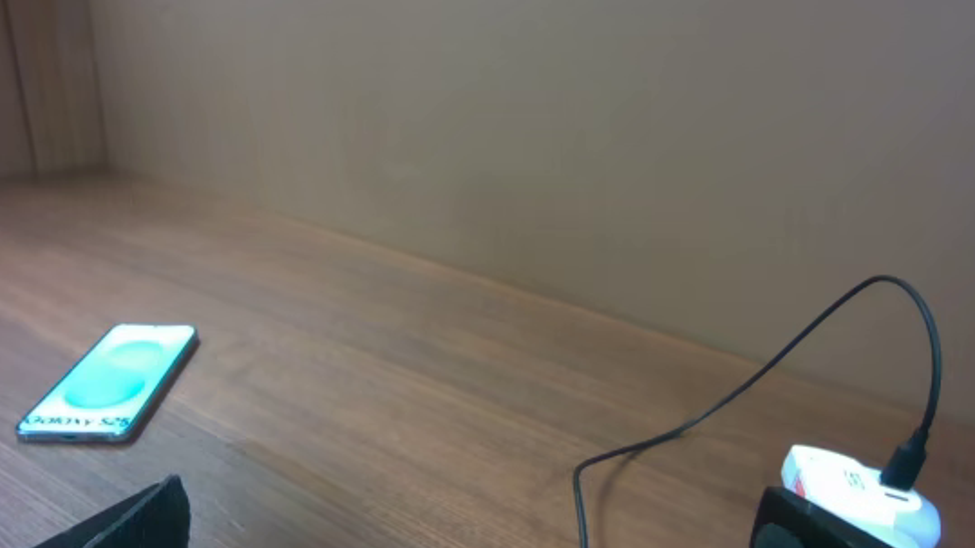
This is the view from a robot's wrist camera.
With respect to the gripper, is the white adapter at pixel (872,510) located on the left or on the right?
right
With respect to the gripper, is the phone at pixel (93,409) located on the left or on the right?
left
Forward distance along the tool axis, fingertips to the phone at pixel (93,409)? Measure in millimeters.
246 millimeters
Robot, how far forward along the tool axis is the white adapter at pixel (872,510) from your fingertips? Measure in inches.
5.0 inches
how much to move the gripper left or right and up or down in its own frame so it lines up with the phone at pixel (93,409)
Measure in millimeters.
left: 252 millimeters and down: 155 millimeters
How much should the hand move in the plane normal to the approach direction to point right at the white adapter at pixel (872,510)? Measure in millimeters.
right: 178 millimeters and down: 123 millimeters
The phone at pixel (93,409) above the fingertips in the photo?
yes
